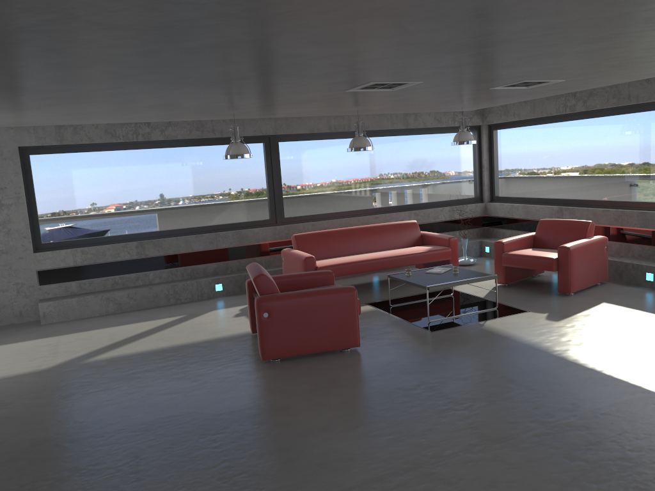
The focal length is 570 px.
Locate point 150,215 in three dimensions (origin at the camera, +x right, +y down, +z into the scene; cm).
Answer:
(-273, -46, 875)

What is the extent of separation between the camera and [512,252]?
802 cm

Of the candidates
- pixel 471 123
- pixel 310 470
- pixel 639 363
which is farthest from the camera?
pixel 471 123

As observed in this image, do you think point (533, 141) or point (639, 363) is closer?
point (639, 363)

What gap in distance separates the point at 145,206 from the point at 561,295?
20.1 feet

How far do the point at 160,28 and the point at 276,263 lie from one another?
682cm

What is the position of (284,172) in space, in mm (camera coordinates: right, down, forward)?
(-725, -1229, 9519)

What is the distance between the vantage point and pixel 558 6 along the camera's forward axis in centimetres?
289

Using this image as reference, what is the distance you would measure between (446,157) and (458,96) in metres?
3.82

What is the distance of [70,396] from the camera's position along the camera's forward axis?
5167 millimetres

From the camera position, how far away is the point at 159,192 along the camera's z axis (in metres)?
8.76

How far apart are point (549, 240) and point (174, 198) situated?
5693 millimetres

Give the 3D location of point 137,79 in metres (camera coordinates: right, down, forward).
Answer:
(-1.40, -1.23, 4.19)

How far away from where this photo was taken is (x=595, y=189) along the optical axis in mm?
8856

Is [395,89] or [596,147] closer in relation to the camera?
[395,89]

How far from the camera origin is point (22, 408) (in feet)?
16.2

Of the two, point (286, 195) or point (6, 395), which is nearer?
point (6, 395)

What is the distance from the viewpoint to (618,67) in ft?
17.6

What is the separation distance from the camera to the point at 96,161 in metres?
8.36

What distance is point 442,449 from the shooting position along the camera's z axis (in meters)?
3.76

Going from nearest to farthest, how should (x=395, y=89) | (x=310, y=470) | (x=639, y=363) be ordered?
(x=310, y=470), (x=639, y=363), (x=395, y=89)

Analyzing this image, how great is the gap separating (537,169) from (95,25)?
872 cm

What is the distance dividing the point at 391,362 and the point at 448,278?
196 centimetres
